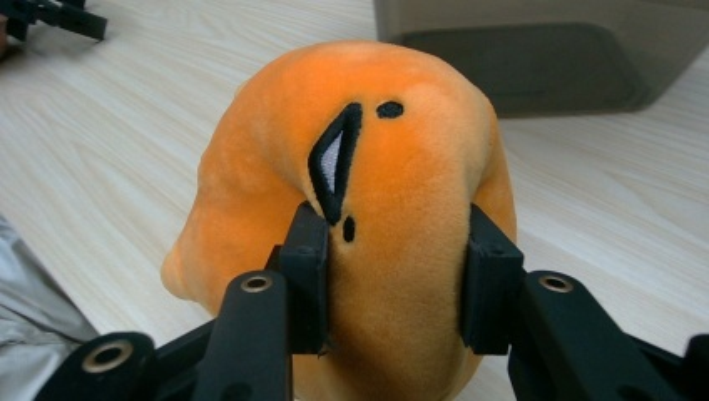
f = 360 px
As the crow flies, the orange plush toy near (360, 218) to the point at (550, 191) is 20 cm.
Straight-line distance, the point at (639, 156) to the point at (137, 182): 35 cm.
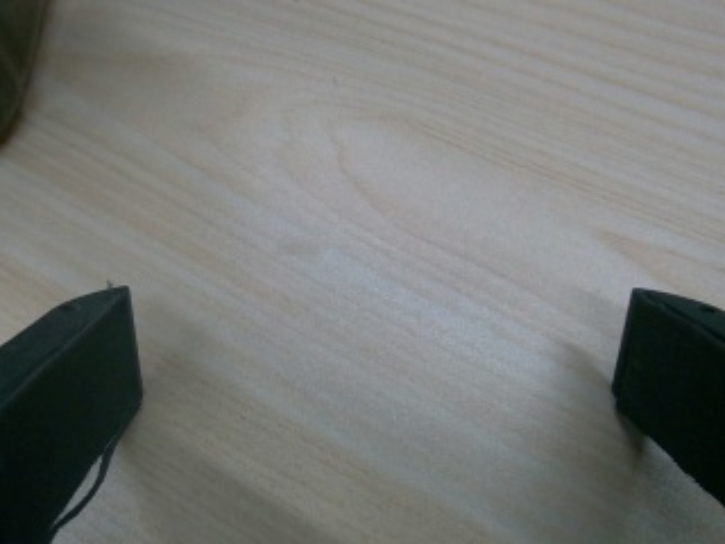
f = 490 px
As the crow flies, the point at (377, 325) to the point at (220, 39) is 10 cm.
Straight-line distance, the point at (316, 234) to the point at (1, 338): 7 cm.
